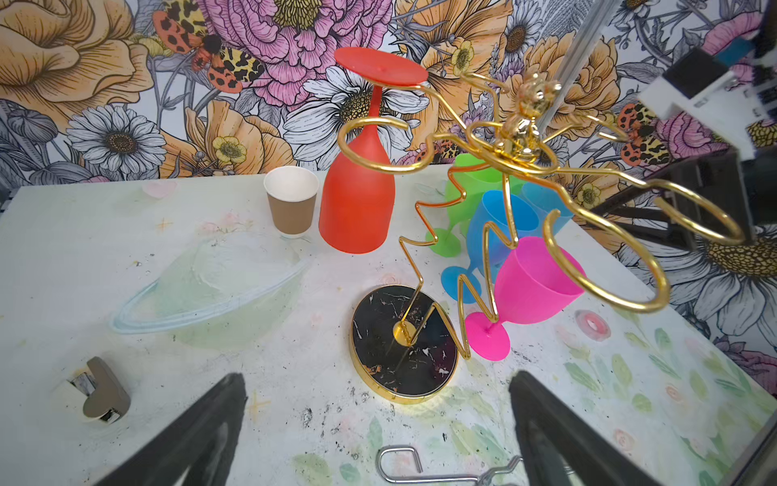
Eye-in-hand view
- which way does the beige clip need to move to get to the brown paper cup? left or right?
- Right.
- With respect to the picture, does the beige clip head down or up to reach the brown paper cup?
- Up.
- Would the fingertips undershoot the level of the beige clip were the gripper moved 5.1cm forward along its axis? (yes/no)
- Yes.
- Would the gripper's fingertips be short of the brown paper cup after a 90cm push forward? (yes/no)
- No.
